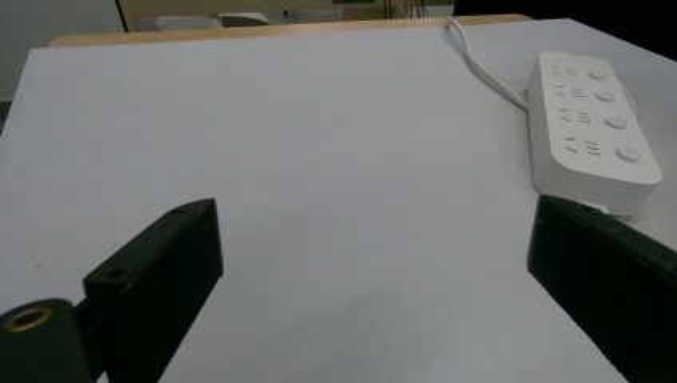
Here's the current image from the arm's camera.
Depth-wise, of the strip at column 593, row 126 and the spot at pixel column 195, row 260, the nearer is the spot at pixel column 195, row 260.
In this photo, of the spot at pixel column 591, row 343 and the spot at pixel column 66, row 195, the one closer to the camera is the spot at pixel column 591, row 343.
The spot at pixel column 369, row 296 appears at a camera distance of 7 in.
From the strip at column 593, row 126 to the spot at pixel column 369, row 296 it is 9 in.
The spot at pixel column 427, row 48 lies at a distance from the spot at pixel column 66, row 195 of about 16 in.
The spot at pixel column 427, row 48 sits deeper in the scene than the spot at pixel column 605, row 171, by 8 in.
